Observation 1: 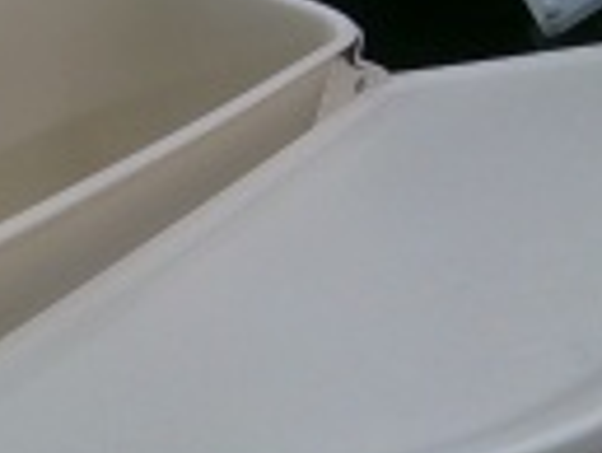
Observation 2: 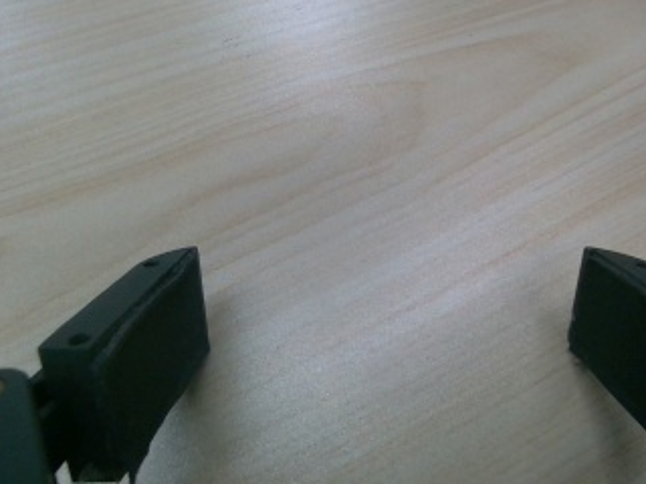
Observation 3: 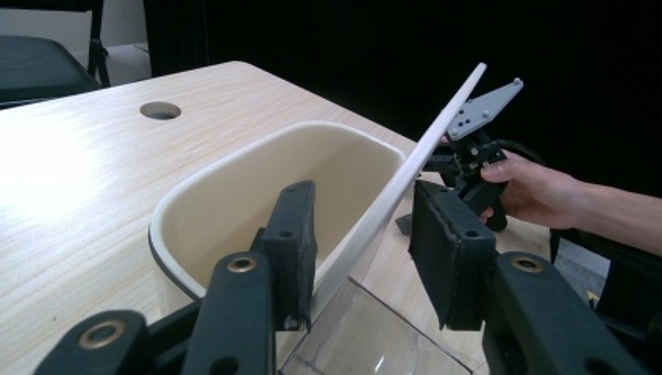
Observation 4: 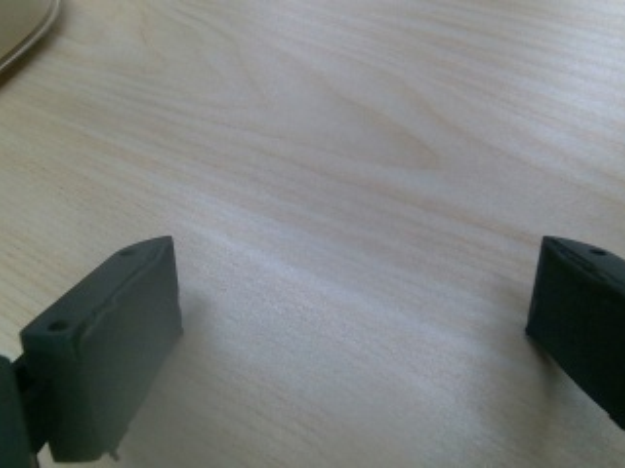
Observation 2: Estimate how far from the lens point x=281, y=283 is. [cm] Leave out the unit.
10.8
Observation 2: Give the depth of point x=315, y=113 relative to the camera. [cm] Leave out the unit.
13.4
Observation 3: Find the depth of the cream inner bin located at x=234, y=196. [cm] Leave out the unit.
18.5
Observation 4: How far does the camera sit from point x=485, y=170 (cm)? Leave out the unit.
13.3
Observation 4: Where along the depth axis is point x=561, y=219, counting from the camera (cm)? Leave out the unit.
12.4
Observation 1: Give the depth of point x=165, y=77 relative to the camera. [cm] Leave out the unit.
24.4
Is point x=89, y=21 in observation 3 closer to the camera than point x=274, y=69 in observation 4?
no
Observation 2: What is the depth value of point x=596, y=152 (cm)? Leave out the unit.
12.3
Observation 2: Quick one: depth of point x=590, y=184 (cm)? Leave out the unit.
11.8
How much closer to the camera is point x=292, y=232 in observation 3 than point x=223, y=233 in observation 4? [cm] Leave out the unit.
4.9
